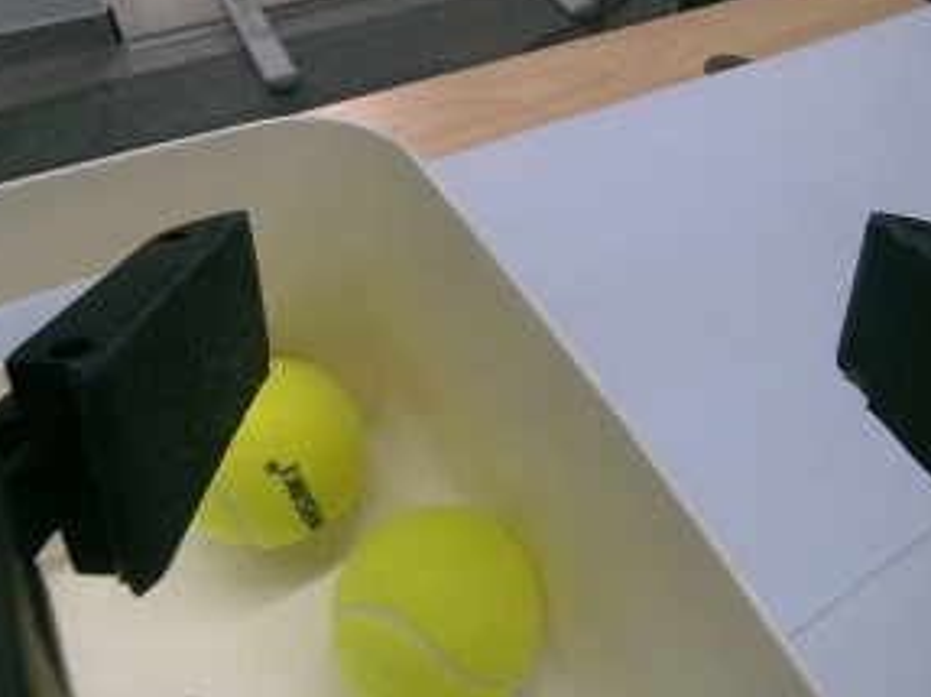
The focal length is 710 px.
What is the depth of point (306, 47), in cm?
163.3
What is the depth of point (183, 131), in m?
1.416
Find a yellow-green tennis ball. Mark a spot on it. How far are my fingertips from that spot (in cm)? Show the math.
Where the fingertips would meet: at (539, 280), depth ≈ 10.8 cm
Yellow-green tennis ball: at (436, 594), depth ≈ 20.6 cm
Forward = object depth - fingertip depth = 20.6 - 10.8 = 9.8 cm
Right of the fingertips ≈ -2.6 cm
Down from the fingertips ≈ 8.8 cm
Distance = √(forward² + right² + down²) = √(9.8² + (-2.6)² + 8.8²) = 13.4 cm
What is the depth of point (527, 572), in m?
0.223
